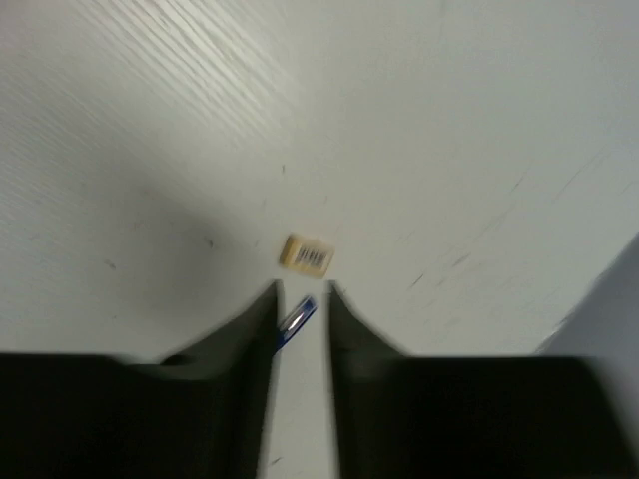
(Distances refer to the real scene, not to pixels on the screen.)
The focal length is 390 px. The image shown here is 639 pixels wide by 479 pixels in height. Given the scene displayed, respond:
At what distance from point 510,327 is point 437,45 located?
0.869 feet

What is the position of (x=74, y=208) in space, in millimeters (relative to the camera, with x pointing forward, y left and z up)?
(225, 143, 22)

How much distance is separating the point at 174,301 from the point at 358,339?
0.667 feet

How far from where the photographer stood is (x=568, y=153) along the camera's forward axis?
32.4cm

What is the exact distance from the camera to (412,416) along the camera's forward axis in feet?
0.122

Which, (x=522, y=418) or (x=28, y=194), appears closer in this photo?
(x=522, y=418)

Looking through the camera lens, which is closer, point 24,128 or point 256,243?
point 24,128

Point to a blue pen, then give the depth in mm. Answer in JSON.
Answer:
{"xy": [298, 317], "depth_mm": 293}

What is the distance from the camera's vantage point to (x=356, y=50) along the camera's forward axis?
243 millimetres

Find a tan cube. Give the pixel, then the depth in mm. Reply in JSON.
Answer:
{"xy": [307, 255], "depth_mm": 268}

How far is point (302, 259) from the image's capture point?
10.60 inches

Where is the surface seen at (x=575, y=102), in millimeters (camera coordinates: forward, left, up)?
(308, -204, 114)

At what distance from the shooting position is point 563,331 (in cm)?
40.7

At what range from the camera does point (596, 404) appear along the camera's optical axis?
32 millimetres

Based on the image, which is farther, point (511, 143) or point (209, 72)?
point (511, 143)

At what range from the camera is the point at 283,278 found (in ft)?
0.925

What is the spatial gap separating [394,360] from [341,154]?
20.7 centimetres

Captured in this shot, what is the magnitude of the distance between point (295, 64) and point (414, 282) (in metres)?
0.188

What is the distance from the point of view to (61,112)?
20.7cm
